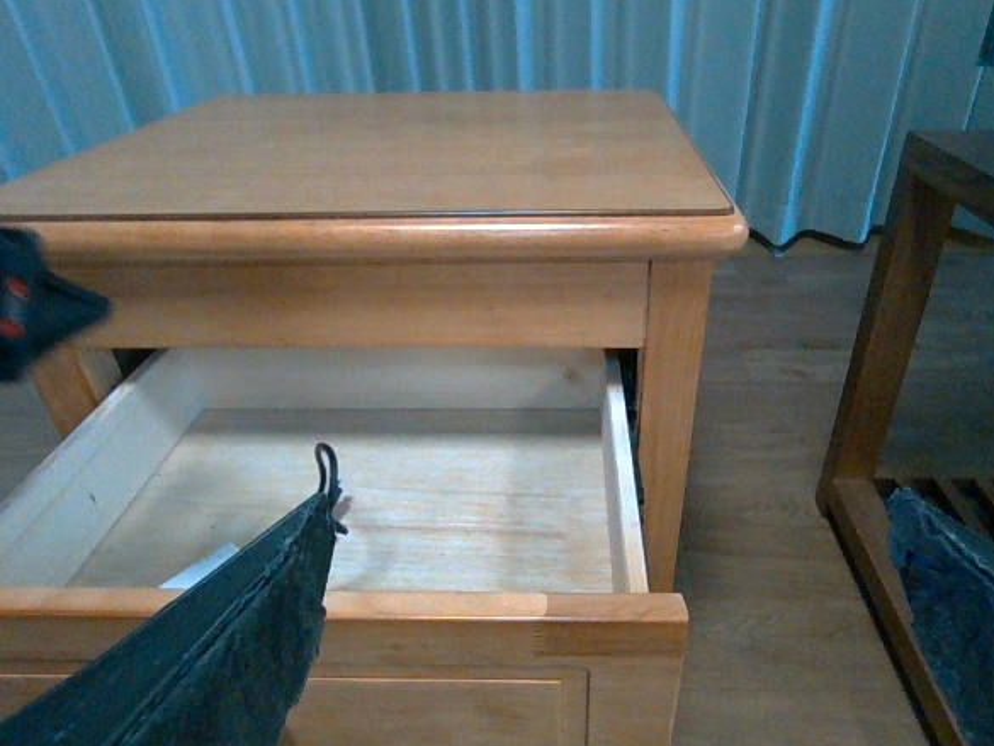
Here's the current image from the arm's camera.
To point straight at the drawer at 425,607, the robot's hand shifts in its camera picture down.
The lateral offset of the drawer at 425,607 from the gripper fingertips is 54 mm to the left.
Along the tool axis, the drawer at 425,607 sits beyond the tool tip by 101 mm.
